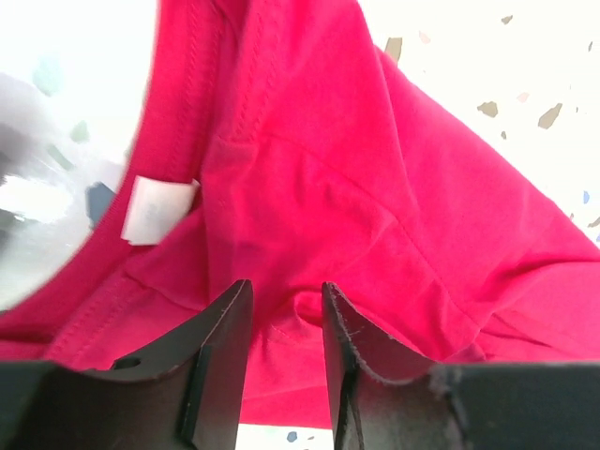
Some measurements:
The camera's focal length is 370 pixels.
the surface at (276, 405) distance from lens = 8.3 in
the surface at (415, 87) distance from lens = 7.1 in
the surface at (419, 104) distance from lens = 7.1 in
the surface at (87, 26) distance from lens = 5.0 in
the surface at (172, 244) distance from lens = 5.9 in
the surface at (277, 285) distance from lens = 6.9 in
